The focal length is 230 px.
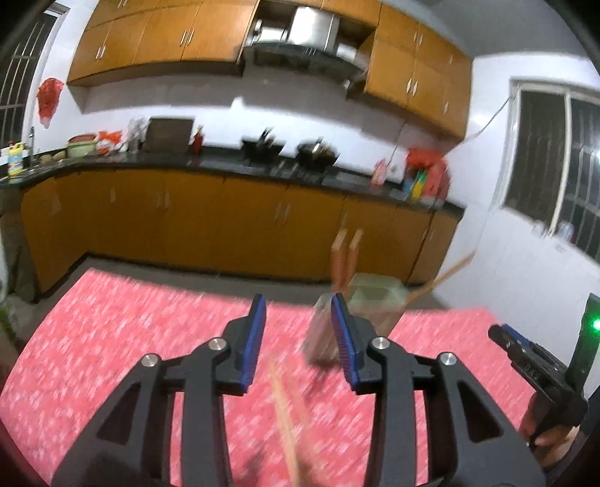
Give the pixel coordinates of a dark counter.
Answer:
(225, 163)

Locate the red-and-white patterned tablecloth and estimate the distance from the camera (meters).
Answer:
[112, 336], 0.268 meters

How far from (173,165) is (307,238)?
969 mm

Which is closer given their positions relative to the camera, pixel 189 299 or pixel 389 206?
pixel 189 299

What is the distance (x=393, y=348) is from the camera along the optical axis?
0.241 feet

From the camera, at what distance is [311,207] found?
4.670ft

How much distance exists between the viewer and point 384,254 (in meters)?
1.687

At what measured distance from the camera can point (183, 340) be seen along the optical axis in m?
0.325

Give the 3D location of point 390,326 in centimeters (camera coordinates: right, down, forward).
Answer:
(14.1, 12.6, 32.0)

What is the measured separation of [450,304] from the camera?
5.604 ft

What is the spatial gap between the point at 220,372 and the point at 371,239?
1634mm

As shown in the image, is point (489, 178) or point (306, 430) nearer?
point (306, 430)

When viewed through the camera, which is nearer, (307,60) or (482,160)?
(307,60)

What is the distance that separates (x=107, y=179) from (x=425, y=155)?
2.583 m

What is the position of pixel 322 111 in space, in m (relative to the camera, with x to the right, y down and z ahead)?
(0.195, -1.104, 1.679)

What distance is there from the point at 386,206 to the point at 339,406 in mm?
1440

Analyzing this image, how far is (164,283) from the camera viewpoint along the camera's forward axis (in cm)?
132.4

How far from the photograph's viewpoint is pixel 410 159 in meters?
1.878

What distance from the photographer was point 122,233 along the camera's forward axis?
4.108ft
